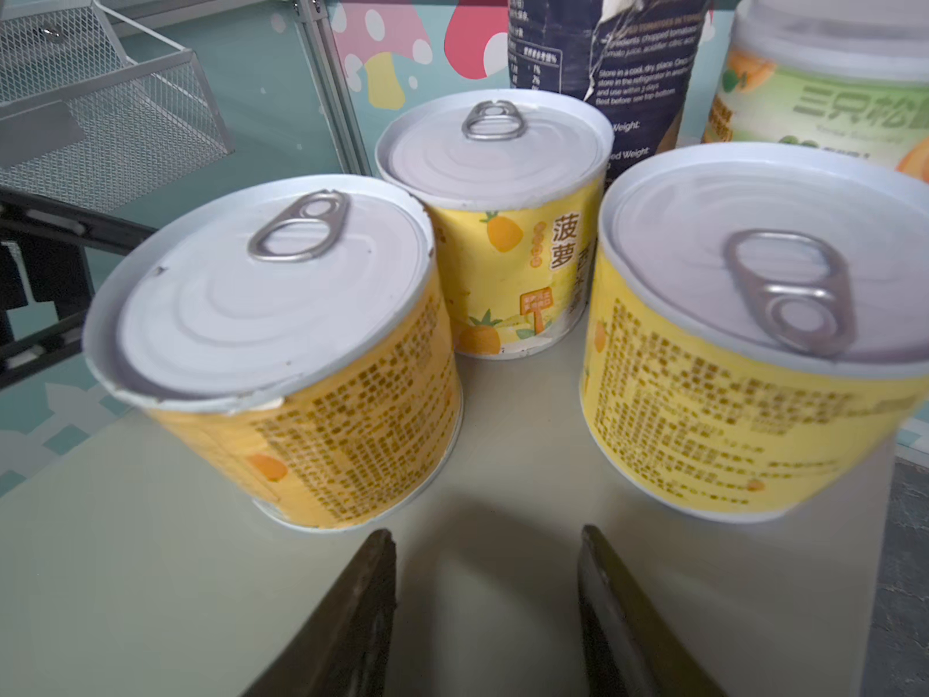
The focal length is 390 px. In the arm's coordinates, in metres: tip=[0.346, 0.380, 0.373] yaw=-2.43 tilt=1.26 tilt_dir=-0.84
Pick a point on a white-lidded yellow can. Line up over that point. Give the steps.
White-lidded yellow can: at (803, 286)
Going straight down, the gripper lands at: (485, 570)
Offset right in the picture ≈ 0.065 m
Offset up in the picture ≈ 0.027 m
Picture right, in the arm's axes = (cos(yaw), sin(yaw)) = (cos(-2.43), sin(-2.43)) = (-0.757, -0.653)
Picture up, in the arm's axes = (-sin(yaw), cos(yaw)) = (0.653, -0.757)
Move = offset right × picture right + offset up × picture up = 0.065 × (-0.757, -0.653) + 0.027 × (0.653, -0.757) = (-0.032, -0.063) m
Goal = tip + move = (0.346, 0.380) + (-0.032, -0.063) = (0.314, 0.317) m
Length of the move = √((-0.032)² + (-0.063)²) = 0.071 m
Lined up to begin with (within 0.02 m)? 0.071 ≥ 0.02, so no
